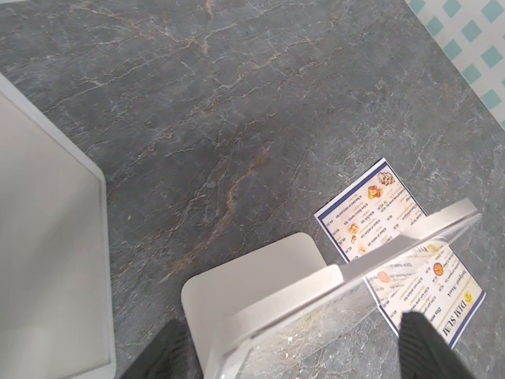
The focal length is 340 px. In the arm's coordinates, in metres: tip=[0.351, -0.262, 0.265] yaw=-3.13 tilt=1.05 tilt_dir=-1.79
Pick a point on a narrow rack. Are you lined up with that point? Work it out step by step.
Narrow rack: at (272, 306)
Where the gripper would land if lowered vertically: (247, 347)
Gap right in the image ≈ 0.009 m
Gap up in the image ≈ 0.014 m
Image right, in the arm's axes = (cos(yaw), sin(yaw)) = (cos(-3.13), sin(-3.13)) = (-1.000, -0.012)
Image up, in the arm's axes = (-sin(yaw), cos(yaw)) = (0.012, -1.000)
Move = gap right × image right + gap up × image up = 0.009 × (-1.000, -0.012) + 0.014 × (0.012, -1.000) = (-0.009, -0.014) m
New position = tip + move = (0.351, -0.262) + (-0.009, -0.014) = (0.342, -0.276) m
Distance to move = √((-0.009)² + (-0.014)²) = 0.017 m
Lined up (within 0.02 m)? 0.017 < 0.02, so yes
